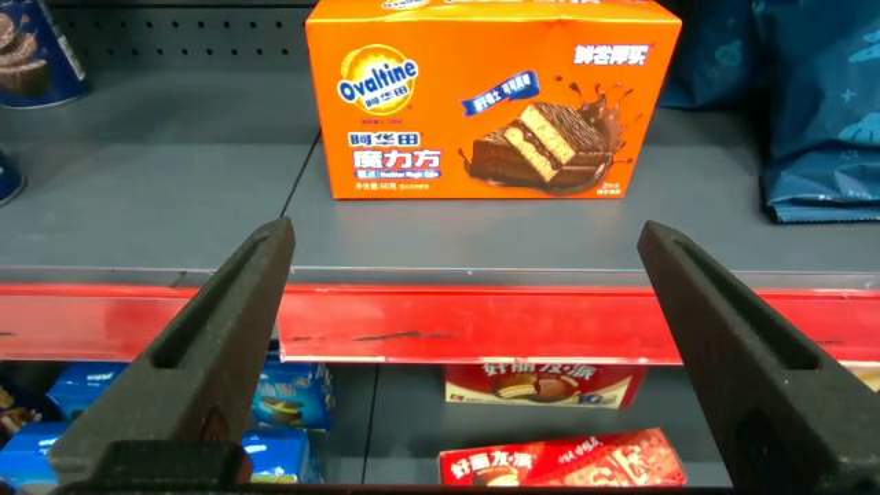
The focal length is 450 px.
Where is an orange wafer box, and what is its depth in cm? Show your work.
Position in the image: (490, 95)
Edges: (318, 99), (655, 99)
Apparent size = 655 - 318 = 337 px
Real size ~ 18.3 cm
Depth = focal length * real size / apparent size = 450 * 18.3 / 337 = 24.4 cm
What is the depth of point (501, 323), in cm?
23.2
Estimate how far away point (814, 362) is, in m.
0.077
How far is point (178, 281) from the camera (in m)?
0.222
